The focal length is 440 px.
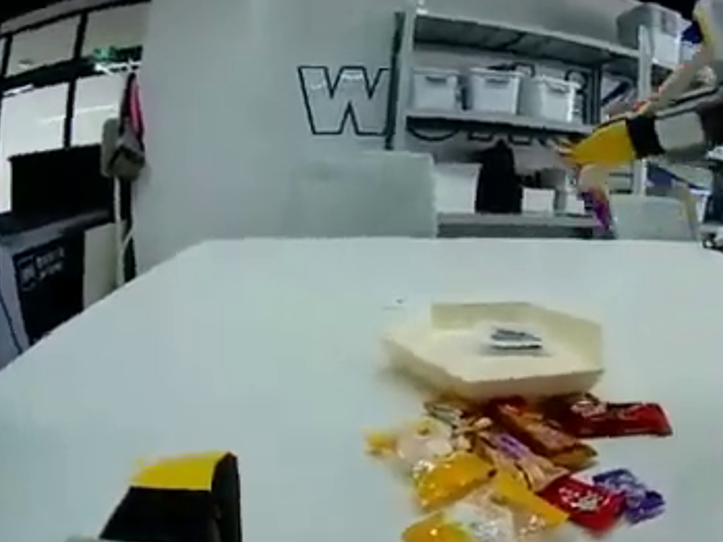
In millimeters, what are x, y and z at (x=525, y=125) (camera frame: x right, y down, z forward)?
(865, -811, 2189)

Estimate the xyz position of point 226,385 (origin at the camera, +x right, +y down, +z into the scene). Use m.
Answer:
(-0.126, 0.100, 0.375)

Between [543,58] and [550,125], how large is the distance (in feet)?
2.843

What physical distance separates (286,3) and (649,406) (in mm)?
3021

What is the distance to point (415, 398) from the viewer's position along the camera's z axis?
1.156 ft

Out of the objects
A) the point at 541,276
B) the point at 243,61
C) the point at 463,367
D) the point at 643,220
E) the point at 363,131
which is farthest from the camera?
the point at 363,131

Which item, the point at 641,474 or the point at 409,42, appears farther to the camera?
the point at 409,42

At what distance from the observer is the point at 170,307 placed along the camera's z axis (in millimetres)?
601

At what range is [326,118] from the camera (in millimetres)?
2719

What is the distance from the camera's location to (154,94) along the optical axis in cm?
239.4

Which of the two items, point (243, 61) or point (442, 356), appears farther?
point (243, 61)

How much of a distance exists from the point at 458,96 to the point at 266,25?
1.381 metres

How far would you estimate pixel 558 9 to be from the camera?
101.81 inches

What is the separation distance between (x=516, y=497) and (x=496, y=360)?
21.1 centimetres

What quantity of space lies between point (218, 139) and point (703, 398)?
106.93 inches

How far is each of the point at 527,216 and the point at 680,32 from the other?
72.19 inches

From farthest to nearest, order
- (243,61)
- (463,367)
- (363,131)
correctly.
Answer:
1. (363,131)
2. (243,61)
3. (463,367)

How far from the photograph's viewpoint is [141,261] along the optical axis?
2.594 meters

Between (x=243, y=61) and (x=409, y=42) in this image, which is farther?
(x=243, y=61)

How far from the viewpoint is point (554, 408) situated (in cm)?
29.6

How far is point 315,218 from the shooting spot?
1342mm

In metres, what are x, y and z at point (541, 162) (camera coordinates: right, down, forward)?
(1.231, -0.772, 2.809)

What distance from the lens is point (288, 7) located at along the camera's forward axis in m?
2.525
